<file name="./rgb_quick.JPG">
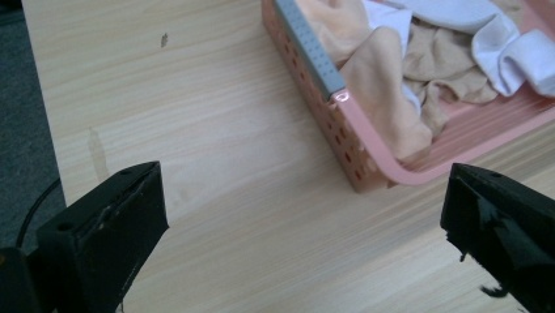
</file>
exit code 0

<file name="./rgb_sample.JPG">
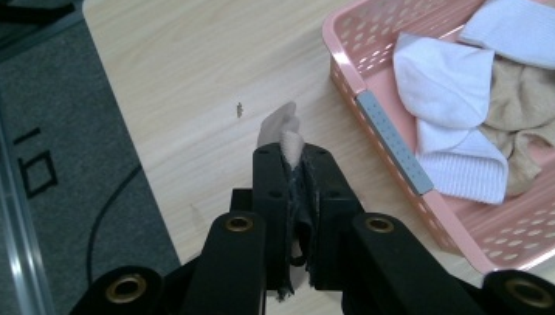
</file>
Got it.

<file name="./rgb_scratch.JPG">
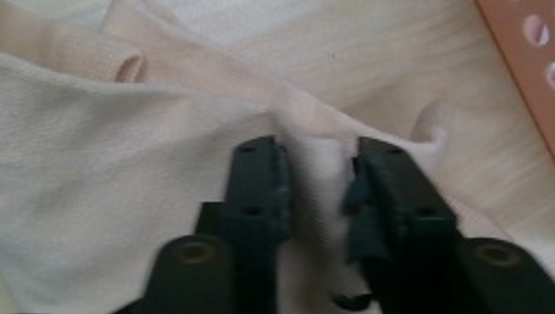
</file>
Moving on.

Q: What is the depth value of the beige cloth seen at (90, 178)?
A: roughly 104 mm
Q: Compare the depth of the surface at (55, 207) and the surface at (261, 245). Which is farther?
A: the surface at (55, 207)
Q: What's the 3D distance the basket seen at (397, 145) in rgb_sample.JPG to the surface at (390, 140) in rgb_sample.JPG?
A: roughly 6 mm
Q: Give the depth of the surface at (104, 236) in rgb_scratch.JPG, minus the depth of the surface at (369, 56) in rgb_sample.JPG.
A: -212 mm
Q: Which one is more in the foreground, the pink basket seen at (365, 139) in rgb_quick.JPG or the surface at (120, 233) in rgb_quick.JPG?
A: the surface at (120, 233) in rgb_quick.JPG
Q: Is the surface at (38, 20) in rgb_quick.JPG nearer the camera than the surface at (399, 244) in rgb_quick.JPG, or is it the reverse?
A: the surface at (399, 244) in rgb_quick.JPG
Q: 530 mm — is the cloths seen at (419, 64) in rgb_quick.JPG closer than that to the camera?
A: yes
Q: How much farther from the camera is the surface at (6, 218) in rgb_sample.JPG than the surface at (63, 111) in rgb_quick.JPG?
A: 752 mm
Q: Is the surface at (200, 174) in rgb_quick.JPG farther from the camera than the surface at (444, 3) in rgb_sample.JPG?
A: no
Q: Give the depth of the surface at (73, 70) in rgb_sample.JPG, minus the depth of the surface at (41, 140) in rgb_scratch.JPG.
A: 982 mm
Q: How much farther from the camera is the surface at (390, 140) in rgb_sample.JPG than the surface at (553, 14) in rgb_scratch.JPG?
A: 100 mm
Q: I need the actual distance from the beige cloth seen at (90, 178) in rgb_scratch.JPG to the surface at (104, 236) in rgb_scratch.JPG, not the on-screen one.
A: roughly 15 mm
